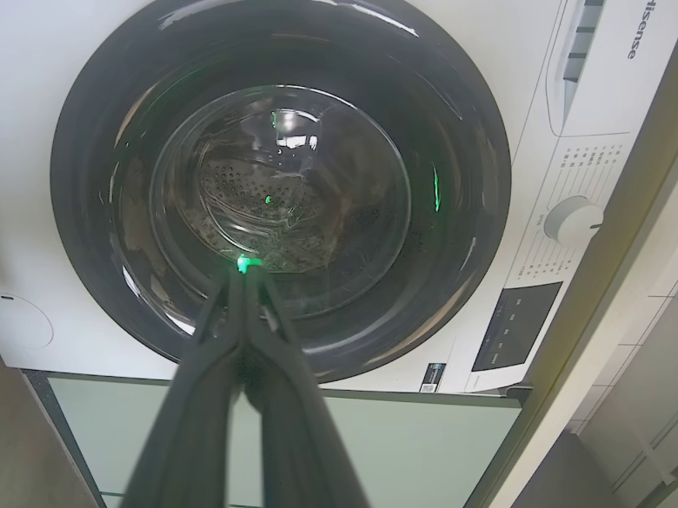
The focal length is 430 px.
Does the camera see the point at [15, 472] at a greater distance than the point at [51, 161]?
Yes.
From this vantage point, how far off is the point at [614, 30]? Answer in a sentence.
It's 40.9 centimetres away.
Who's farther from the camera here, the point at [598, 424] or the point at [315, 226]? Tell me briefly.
Farther: the point at [598, 424]
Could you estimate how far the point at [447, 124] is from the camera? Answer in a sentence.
It's 40.8 centimetres away.
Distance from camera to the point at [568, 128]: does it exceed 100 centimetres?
No.
